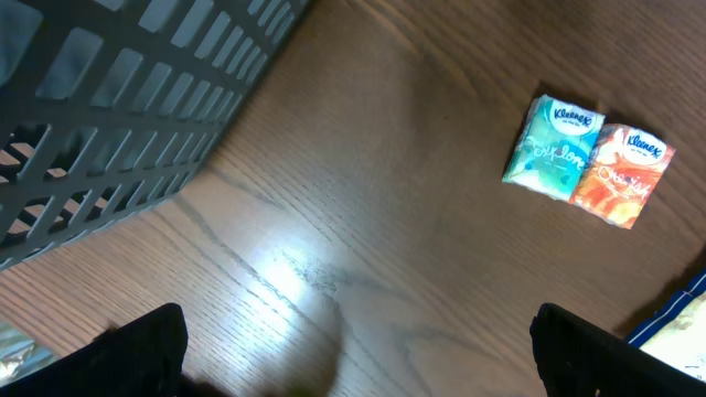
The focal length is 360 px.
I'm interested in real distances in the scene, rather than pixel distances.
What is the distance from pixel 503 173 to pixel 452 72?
0.100 m

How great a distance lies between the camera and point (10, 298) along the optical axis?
14.09 inches

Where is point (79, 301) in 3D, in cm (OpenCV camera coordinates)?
(-27.5, 10.2, 35.4)

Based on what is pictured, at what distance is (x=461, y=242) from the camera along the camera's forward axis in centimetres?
32.5

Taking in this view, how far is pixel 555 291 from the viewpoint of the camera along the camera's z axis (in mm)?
325

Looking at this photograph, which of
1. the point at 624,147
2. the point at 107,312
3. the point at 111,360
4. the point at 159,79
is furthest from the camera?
the point at 107,312

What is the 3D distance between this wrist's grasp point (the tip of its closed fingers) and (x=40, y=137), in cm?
14.4

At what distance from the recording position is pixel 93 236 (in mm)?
346

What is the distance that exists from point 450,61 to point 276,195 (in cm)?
19.6

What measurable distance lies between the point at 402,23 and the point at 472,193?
0.161 meters

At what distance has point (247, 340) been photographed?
34.7 cm

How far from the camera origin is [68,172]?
15.8 centimetres

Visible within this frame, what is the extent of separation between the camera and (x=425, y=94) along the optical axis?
1.032ft

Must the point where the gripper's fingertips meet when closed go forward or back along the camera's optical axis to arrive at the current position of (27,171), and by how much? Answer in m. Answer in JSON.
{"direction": "forward", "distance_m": 0.039}

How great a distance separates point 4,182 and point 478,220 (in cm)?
30.8

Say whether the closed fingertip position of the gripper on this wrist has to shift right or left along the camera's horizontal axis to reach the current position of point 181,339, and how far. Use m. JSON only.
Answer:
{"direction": "left", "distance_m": 0.045}

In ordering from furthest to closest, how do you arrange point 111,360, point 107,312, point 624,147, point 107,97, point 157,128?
point 107,312 → point 624,147 → point 157,128 → point 107,97 → point 111,360

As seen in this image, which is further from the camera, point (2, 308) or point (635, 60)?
point (2, 308)

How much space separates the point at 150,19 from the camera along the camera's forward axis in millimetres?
142

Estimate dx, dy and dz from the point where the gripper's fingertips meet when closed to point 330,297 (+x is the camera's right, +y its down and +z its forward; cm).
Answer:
(-2.3, 5.8, 24.3)

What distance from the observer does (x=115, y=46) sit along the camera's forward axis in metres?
0.135

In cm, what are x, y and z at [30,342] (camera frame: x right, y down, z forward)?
(-33.1, 14.6, 36.1)

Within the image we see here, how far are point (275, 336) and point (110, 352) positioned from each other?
0.297 meters

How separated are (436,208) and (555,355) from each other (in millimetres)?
242

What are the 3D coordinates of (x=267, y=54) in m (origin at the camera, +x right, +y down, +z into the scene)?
(-0.073, -0.119, 0.294)

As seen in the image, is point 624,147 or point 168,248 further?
point 168,248
